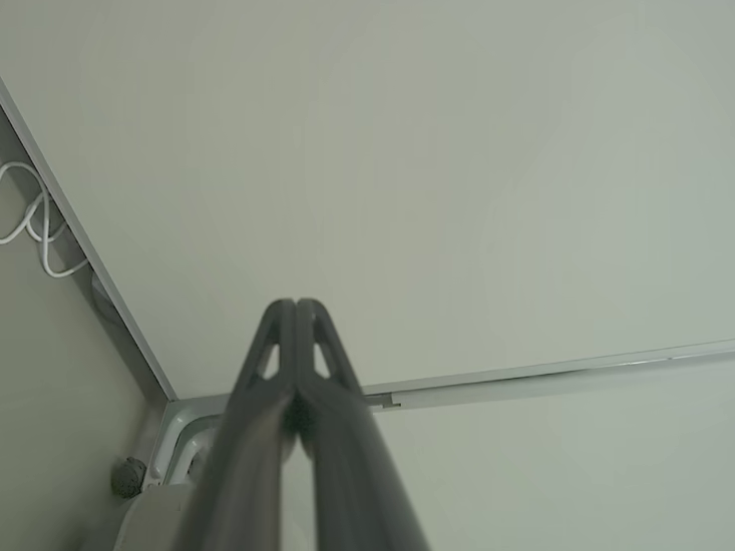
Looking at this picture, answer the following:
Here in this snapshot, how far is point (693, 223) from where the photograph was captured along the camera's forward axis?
2.472 ft

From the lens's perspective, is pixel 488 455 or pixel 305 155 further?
pixel 488 455

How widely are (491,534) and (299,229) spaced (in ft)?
3.032

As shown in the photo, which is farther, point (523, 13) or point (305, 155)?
point (305, 155)

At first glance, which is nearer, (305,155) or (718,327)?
(305,155)

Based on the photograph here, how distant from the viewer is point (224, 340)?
2.823ft

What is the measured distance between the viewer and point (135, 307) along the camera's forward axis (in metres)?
0.812

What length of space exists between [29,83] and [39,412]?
46.7 centimetres

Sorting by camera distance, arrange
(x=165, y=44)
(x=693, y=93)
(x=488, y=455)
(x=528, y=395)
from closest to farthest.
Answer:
(x=165, y=44)
(x=693, y=93)
(x=528, y=395)
(x=488, y=455)

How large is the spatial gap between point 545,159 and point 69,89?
25.39 inches

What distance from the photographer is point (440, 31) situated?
598 mm

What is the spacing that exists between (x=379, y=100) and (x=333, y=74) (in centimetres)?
6.8

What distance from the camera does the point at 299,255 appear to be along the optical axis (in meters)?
0.765

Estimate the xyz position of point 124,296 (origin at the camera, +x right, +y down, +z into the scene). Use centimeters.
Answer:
(-41.2, 3.5, 79.6)

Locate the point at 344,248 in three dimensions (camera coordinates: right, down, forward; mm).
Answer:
(-35, -41, 762)

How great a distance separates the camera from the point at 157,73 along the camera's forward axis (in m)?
0.603

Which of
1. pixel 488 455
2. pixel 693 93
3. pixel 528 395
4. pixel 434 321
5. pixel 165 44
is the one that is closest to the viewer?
pixel 165 44

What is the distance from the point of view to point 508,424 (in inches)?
38.86

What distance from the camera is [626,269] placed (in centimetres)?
79.8

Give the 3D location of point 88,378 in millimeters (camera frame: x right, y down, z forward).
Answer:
(-477, 177, 790)

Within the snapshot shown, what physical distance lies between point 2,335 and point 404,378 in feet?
2.156

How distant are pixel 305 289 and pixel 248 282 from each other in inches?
3.73

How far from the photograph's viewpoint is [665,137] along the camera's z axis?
2.233ft
